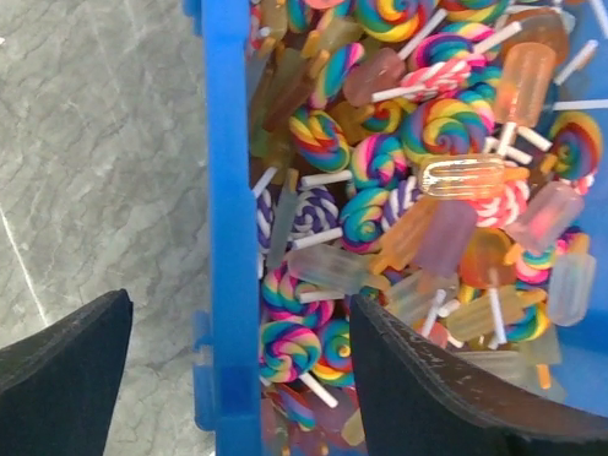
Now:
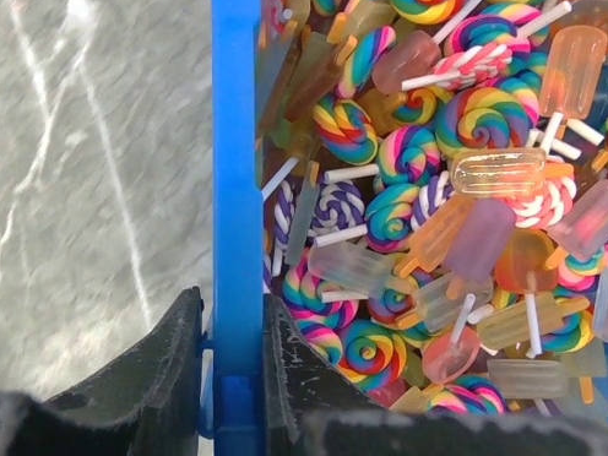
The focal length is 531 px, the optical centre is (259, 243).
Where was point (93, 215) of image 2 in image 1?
[7, 312]
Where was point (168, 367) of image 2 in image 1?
on the gripper
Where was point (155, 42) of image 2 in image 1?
[49, 132]
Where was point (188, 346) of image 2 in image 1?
on the gripper
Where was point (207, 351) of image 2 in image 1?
on the gripper
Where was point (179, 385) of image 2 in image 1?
on the gripper
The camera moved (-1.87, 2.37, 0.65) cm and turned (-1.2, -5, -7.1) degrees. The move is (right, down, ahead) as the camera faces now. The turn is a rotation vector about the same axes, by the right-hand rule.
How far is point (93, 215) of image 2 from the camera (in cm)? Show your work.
Same point in image 1: (7, 312)
Lens distortion: small
Corrected for the turn = (7, 312) rotated by (1.2, 5, 7.1) degrees = (56, 271)
Disparity in y = 271 - 215 = 56 px
Pixels from centre = 271 - 243 = 28 px
Depth = (focal length * move down - pixels from centre * move ahead) / disparity = (531 * 2.37 - 28 * 0.65) / 56 = (1258.47 - 18.2) / 56 = 1240.27 / 56 = 22.1 cm
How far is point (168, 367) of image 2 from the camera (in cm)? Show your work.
Same point in image 1: it moves with the camera, so can't triangulate
Estimated depth ≈ 9.1 cm
